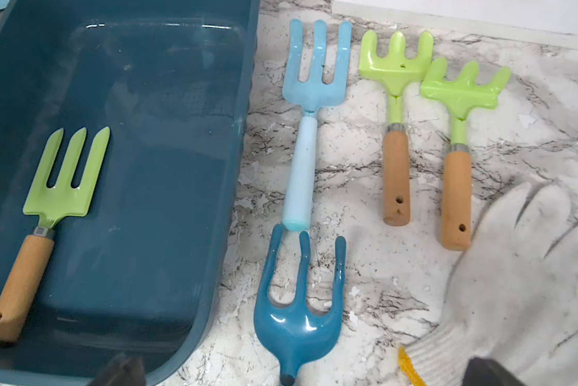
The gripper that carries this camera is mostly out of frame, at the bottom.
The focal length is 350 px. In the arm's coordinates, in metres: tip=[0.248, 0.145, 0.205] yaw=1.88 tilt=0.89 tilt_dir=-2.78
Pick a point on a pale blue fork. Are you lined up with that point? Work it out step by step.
Pale blue fork: pixel (314, 116)
Spot straight below the gripper: (308, 364)
Gap right in the image ~ 0.007 m
Gap up in the image ~ 0.199 m
Image right, in the arm's axes = (cos(yaw), sin(yaw)) = (cos(1.88), sin(1.88)) = (-0.304, 0.953)
Image up, in the arm's axes = (-sin(yaw), cos(yaw)) = (-0.953, -0.304)
Move = gap right * image right + gap up * image up = 0.007 * (-0.304, 0.953) + 0.199 * (-0.953, -0.304) = (-0.192, -0.054) m
Target = tip + move = (0.248, 0.145) + (-0.192, -0.054) = (0.056, 0.091) m
Distance to move = sqrt((-0.192)**2 + (-0.054)**2) = 0.199 m
Lined up (within 0.02 m)? 0.199 >= 0.02, so no
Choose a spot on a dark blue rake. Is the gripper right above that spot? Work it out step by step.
Dark blue rake: pixel (296, 323)
Spot straight below the gripper: (308, 364)
Gap right in the image ~ -0.009 m
Gap up in the image ~ 0.027 m
Image right, in the arm's axes = (cos(yaw), sin(yaw)) = (cos(1.88), sin(1.88)) = (-0.304, 0.953)
Image up, in the arm's axes = (-sin(yaw), cos(yaw)) = (-0.953, -0.304)
Move = gap right * image right + gap up * image up = -0.009 * (-0.304, 0.953) + 0.027 * (-0.953, -0.304) = (-0.023, -0.017) m
Target = tip + move = (0.248, 0.145) + (-0.023, -0.017) = (0.225, 0.128) m
Distance to move = sqrt((-0.023)**2 + (-0.017)**2) = 0.029 m
Lined up (within 0.02 m)? 0.029 >= 0.02, so no
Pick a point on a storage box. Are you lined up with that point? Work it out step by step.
Storage box: pixel (141, 116)
Spot straight below the gripper: (308, 364)
Gap right in the image ~ -0.169 m
Gap up in the image ~ 0.210 m
Image right, in the arm's axes = (cos(yaw), sin(yaw)) = (cos(1.88), sin(1.88)) = (-0.304, 0.953)
Image up, in the arm's axes = (-sin(yaw), cos(yaw)) = (-0.953, -0.304)
Move = gap right * image right + gap up * image up = -0.169 * (-0.304, 0.953) + 0.210 * (-0.953, -0.304) = (-0.149, -0.225) m
Target = tip + move = (0.248, 0.145) + (-0.149, -0.225) = (0.099, -0.080) m
Distance to move = sqrt((-0.149)**2 + (-0.225)**2) = 0.270 m
Lined up (within 0.02 m)? 0.270 >= 0.02, so no
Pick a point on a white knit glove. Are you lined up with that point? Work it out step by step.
White knit glove: pixel (532, 285)
Spot straight below the gripper: (308, 364)
Gap right in the image ~ 0.177 m
Gap up in the image ~ 0.055 m
Image right, in the arm's axes = (cos(yaw), sin(yaw)) = (cos(1.88), sin(1.88)) = (-0.304, 0.953)
Image up, in the arm's axes = (-sin(yaw), cos(yaw)) = (-0.953, -0.304)
Move = gap right * image right + gap up * image up = 0.177 * (-0.304, 0.953) + 0.055 * (-0.953, -0.304) = (-0.106, 0.152) m
Target = tip + move = (0.248, 0.145) + (-0.106, 0.152) = (0.142, 0.297) m
Distance to move = sqrt((-0.106)**2 + 0.152**2) = 0.185 m
Lined up (within 0.02 m)? 0.185 >= 0.02, so no
